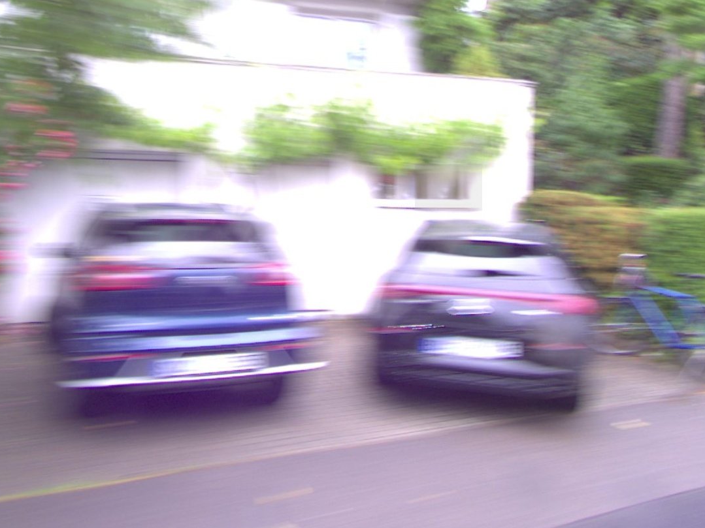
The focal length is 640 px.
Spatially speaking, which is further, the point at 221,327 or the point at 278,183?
the point at 278,183

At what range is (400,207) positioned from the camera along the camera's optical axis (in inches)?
378

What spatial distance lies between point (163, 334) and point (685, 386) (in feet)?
16.5

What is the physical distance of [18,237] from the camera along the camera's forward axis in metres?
7.91

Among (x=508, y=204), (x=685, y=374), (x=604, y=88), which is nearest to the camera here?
(x=685, y=374)

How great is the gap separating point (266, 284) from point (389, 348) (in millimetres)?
1101

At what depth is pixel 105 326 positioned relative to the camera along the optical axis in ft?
12.9

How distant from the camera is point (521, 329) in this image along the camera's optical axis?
4.79m

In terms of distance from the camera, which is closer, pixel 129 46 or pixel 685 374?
pixel 129 46

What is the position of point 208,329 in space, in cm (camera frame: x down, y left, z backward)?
(42, 95, -416)

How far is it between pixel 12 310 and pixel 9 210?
128 cm

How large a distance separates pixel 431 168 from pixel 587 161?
12.7 ft

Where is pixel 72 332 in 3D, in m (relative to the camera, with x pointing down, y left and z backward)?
(0.42, 1.77, -3.90)

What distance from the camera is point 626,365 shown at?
7.25m

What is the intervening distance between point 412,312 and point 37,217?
18.4ft

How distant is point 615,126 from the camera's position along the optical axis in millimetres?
11513

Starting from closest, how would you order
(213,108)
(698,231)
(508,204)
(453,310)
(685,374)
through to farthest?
(453,310)
(685,374)
(698,231)
(213,108)
(508,204)

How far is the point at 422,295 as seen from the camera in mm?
4934

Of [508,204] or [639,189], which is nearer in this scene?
[508,204]

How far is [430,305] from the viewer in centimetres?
497

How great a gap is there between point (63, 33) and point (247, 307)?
2153 millimetres

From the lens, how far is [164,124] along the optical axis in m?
7.96

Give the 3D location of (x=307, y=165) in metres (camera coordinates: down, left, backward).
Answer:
(-1.37, 0.67, -9.28)
